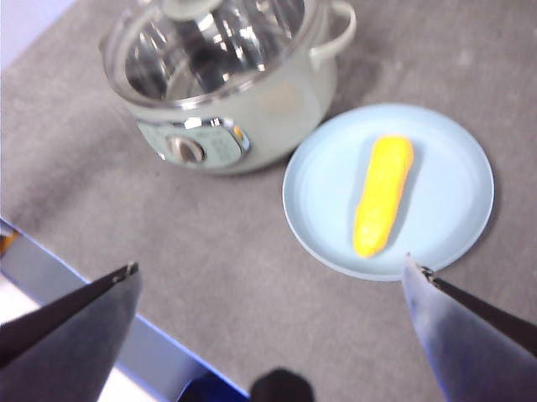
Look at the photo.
Query: Distance, the corn at pixel (382, 196) to the plate at pixel (453, 176)? Answer in m.
Result: 0.082
Query: Looking at the plate at pixel (453, 176), how wide is it? Answer in m.
Result: 0.199
Query: Give me the depth of the corn at pixel (382, 196). Answer in m.
Result: 0.355
